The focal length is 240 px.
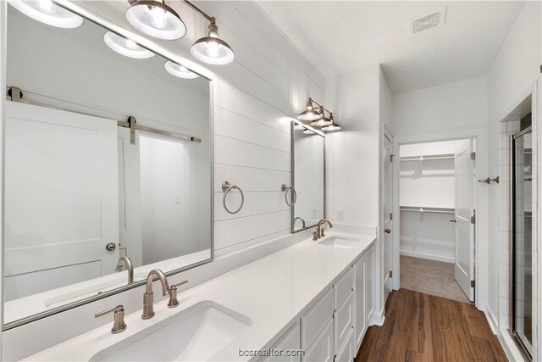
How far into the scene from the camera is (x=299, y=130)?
7.59 ft

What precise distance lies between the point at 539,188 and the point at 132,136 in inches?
90.5

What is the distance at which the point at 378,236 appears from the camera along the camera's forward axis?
247 centimetres

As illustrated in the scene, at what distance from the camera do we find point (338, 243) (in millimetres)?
2531

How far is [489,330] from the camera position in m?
2.34

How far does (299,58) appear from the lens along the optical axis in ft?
7.46

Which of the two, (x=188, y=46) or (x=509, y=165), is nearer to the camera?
(x=188, y=46)

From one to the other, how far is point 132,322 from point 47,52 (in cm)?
104

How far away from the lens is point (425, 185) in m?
4.38

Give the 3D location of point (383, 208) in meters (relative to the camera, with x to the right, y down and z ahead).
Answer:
(1.22, 0.30, 2.60)

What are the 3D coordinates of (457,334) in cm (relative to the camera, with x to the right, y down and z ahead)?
(179, 147, 229)

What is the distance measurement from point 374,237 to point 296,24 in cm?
207

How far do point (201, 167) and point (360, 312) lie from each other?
175 cm

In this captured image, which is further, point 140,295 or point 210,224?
point 210,224

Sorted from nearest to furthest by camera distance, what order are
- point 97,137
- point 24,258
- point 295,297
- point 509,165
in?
point 24,258, point 97,137, point 295,297, point 509,165

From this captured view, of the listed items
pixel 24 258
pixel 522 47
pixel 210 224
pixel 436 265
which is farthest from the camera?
pixel 436 265

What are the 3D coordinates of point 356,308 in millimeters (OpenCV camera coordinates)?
(680, 1005, 1882)

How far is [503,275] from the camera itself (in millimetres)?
2154

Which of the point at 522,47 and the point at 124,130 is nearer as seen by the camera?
the point at 124,130

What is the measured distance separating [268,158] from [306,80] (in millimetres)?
1072

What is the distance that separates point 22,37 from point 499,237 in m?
3.38

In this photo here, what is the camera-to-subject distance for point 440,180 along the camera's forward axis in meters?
4.25

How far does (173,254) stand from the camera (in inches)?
48.9
